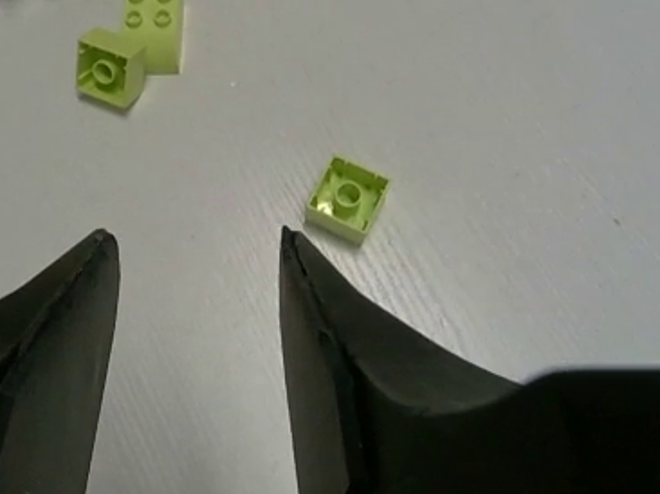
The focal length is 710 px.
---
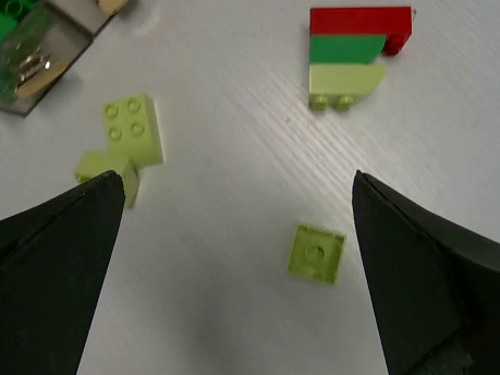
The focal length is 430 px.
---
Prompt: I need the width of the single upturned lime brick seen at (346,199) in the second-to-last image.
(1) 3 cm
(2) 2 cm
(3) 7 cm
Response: (1) 3 cm

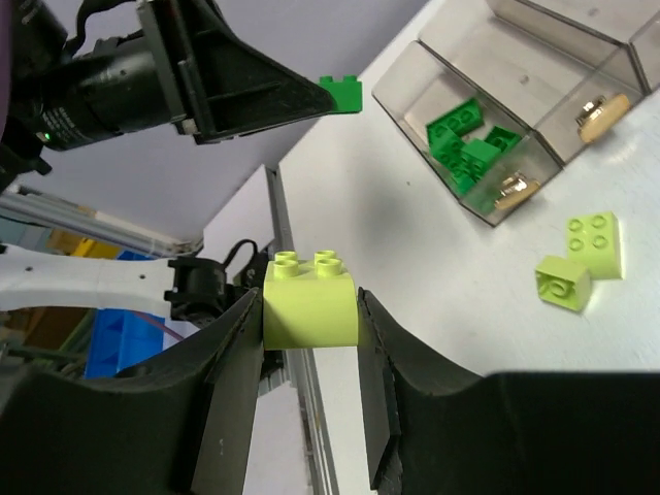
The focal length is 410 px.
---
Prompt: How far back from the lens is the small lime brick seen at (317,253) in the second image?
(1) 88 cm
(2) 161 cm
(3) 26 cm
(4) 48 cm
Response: (3) 26 cm

